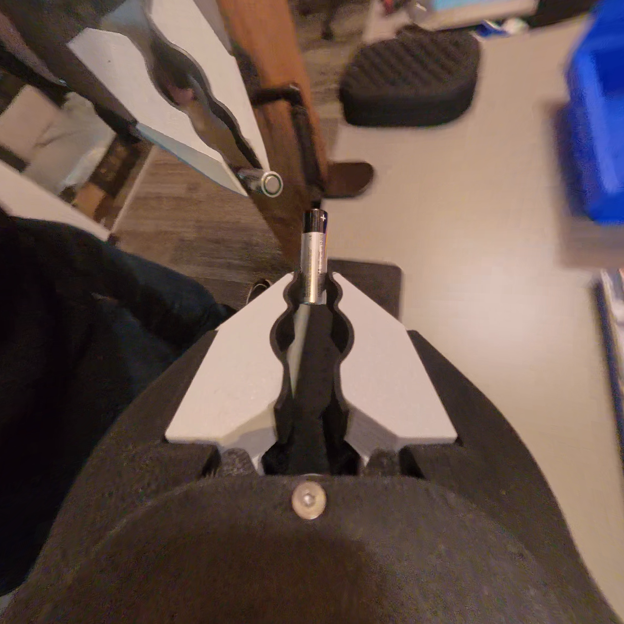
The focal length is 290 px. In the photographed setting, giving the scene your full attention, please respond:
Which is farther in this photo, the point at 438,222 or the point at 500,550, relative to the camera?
the point at 438,222

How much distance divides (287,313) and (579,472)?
0.295 meters

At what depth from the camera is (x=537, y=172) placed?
1.066 feet

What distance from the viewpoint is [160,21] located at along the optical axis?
14.2 centimetres

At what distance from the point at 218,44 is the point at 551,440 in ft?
1.231

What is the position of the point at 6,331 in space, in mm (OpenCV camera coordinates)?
(-251, 15, 238)

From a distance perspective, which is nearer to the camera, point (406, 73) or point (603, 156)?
point (603, 156)

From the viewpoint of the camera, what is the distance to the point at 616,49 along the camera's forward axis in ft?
0.969

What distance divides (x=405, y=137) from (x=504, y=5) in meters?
0.274

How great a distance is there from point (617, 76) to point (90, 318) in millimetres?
666

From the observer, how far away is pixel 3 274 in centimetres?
23.9

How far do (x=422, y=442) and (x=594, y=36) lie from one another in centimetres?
47.7

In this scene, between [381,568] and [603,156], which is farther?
[603,156]

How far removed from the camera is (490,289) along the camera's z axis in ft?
0.983

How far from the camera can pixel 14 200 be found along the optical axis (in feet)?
3.852

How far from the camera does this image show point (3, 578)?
0.886 feet

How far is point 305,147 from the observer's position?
422 millimetres

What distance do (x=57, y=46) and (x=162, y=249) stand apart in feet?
5.097

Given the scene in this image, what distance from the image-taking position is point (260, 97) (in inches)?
15.67

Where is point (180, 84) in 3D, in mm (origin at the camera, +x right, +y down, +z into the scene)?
(-81, -141, 171)

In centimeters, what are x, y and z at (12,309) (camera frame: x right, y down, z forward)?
(-25.4, -0.3, 24.4)

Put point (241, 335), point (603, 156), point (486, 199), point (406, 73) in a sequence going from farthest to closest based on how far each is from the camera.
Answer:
point (406, 73) > point (486, 199) > point (603, 156) > point (241, 335)

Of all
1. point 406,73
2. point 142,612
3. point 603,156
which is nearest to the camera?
point 142,612
